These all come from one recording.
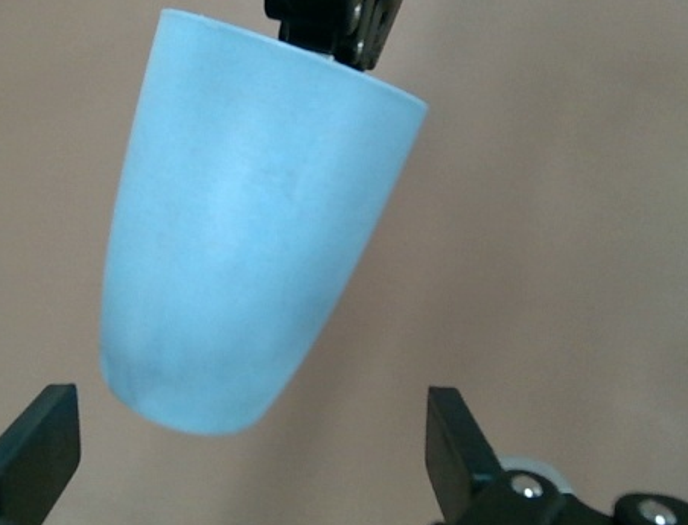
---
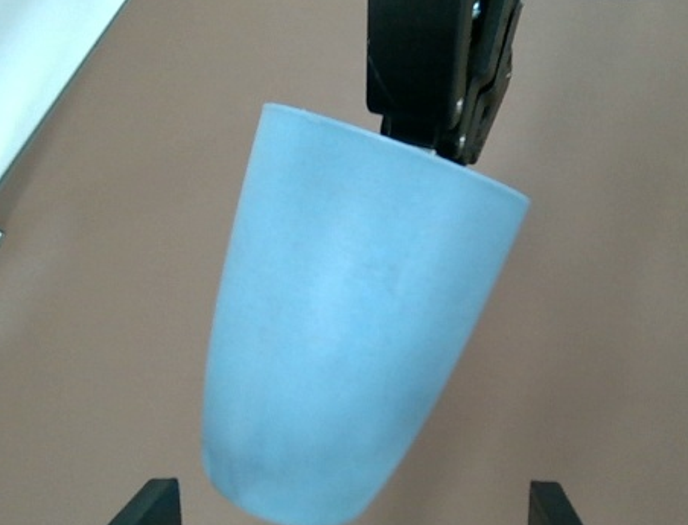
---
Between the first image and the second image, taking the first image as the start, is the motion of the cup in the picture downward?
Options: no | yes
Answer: yes
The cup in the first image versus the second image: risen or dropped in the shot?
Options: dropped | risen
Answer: risen
